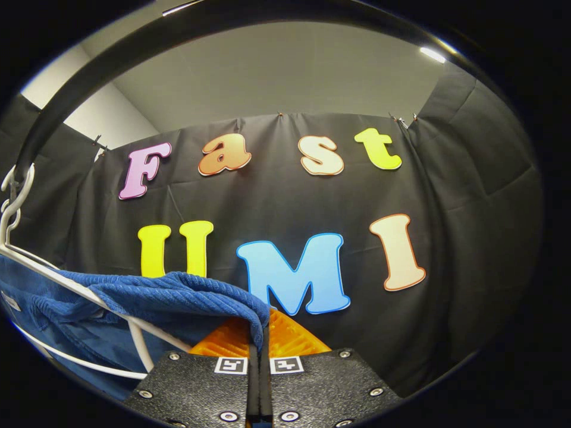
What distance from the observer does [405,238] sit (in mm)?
605

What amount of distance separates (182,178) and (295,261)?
597 mm

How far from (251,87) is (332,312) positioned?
259.7cm

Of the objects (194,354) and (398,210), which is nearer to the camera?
(194,354)

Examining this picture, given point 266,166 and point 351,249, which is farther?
point 266,166

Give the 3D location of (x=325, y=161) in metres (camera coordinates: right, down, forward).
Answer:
(0.168, -0.242, 0.752)

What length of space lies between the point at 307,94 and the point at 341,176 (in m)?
2.10

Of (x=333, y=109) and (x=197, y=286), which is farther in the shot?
(x=333, y=109)

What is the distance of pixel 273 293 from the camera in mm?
566

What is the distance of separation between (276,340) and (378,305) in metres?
0.62

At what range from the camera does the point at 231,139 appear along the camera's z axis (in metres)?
0.80

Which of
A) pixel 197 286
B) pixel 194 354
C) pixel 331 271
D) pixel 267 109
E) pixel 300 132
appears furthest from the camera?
pixel 267 109

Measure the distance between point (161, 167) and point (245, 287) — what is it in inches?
28.02

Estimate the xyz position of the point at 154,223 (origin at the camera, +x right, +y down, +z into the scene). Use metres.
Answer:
(-0.517, 0.039, 0.626)

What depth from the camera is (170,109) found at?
190.2 centimetres

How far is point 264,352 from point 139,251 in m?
0.75

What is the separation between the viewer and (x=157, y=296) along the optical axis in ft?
0.30

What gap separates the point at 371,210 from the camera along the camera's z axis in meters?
0.67

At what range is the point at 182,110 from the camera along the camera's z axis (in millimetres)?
1999

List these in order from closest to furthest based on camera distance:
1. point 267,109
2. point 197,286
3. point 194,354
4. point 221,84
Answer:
point 194,354
point 197,286
point 221,84
point 267,109

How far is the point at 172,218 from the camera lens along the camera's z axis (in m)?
0.64

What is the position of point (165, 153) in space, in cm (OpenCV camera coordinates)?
(-57.8, -35.1, 75.9)

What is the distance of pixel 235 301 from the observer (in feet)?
0.36
